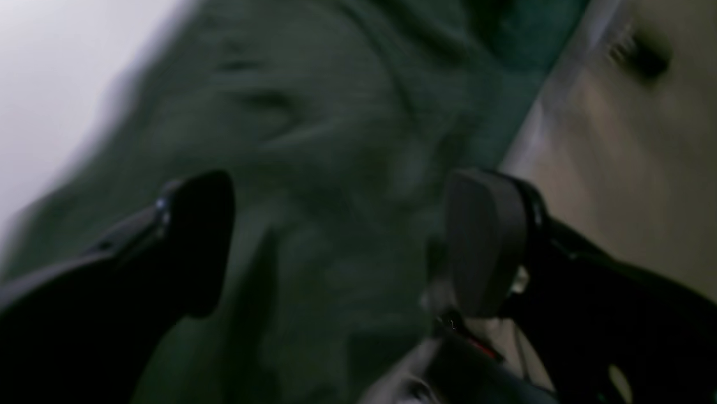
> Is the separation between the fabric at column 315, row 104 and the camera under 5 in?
No.
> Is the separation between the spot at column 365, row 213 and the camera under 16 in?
Yes.
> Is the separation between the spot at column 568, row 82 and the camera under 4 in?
No.
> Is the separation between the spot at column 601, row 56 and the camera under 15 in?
Yes.
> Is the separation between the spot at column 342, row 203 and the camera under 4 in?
No.
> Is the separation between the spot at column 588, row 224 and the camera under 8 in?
Yes.
